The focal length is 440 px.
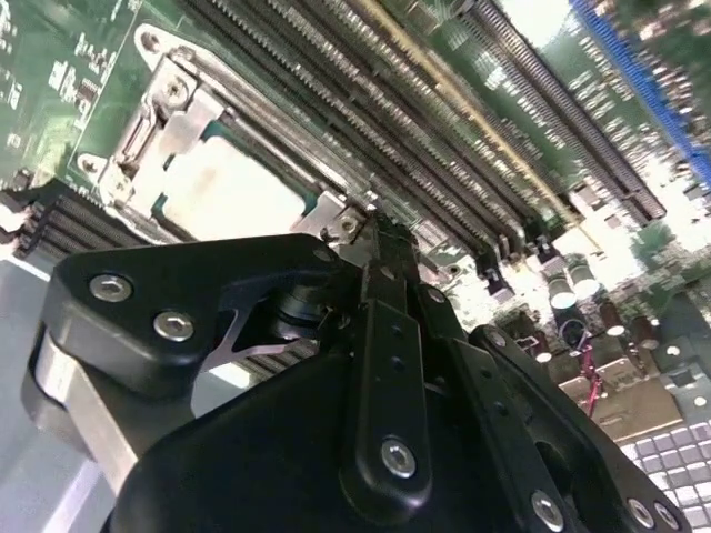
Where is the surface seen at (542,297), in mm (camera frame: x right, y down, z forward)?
(74, 13, 173)

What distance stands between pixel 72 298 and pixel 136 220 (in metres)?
0.112

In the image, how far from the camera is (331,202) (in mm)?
151

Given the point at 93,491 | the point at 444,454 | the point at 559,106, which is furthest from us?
the point at 93,491

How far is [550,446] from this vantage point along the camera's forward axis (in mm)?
91

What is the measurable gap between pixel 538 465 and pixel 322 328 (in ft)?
0.188

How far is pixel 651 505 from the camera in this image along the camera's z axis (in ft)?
0.257

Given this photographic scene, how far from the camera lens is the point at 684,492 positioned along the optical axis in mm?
144

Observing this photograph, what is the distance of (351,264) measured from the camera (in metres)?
0.121

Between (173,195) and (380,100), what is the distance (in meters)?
0.079

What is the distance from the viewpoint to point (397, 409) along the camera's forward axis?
0.234ft

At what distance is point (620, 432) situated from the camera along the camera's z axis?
16.8 cm

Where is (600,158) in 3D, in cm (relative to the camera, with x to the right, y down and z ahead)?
(7.0, -3.0, 12.4)

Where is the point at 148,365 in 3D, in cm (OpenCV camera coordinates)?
(-3.1, 1.5, 6.6)

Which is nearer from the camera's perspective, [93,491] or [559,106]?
[559,106]

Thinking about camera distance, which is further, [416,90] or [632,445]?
[632,445]

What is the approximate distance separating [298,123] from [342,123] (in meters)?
0.014

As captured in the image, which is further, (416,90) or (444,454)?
(416,90)

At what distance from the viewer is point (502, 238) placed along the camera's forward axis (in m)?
0.152

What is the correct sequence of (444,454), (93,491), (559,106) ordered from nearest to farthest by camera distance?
(444,454), (559,106), (93,491)

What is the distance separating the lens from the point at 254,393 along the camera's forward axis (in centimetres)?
7.1

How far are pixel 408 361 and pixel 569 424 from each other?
39 mm
